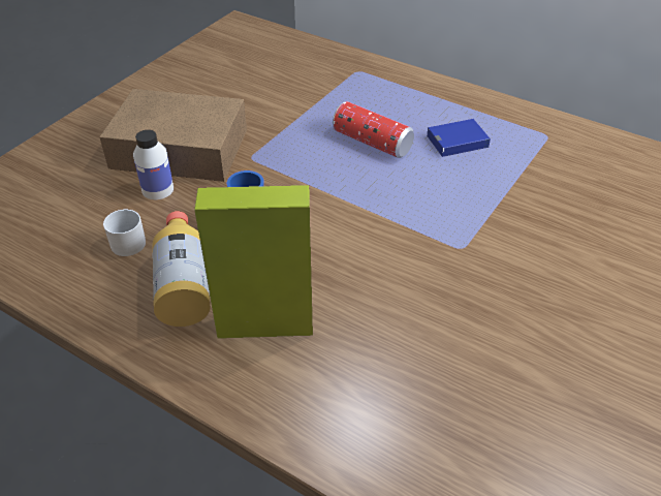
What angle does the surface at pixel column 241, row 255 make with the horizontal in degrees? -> 90
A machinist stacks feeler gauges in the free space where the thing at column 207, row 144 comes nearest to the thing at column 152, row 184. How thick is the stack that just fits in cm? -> 1.1
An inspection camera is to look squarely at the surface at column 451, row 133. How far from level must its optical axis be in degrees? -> 90
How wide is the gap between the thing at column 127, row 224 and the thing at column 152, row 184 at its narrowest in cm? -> 7.5
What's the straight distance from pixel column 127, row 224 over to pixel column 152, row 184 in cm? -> 8.0
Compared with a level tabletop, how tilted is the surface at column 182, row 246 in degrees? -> 14
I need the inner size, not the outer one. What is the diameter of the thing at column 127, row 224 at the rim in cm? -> 4.8
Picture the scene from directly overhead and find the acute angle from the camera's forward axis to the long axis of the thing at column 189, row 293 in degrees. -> 11
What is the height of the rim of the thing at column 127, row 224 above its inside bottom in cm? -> 4.2
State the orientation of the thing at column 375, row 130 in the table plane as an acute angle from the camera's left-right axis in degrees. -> 37
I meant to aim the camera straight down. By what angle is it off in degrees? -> 46
